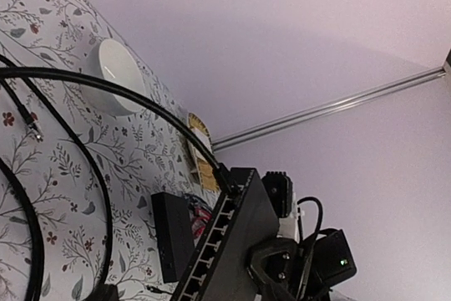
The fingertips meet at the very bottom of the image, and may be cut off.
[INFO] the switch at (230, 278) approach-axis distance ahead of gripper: 9 centimetres
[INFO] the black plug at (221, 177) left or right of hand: right
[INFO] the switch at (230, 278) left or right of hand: right
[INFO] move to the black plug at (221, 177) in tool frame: right 2 centimetres / down 3 centimetres / forward 13 centimetres
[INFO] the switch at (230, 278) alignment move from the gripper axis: right 3 centimetres / down 9 centimetres
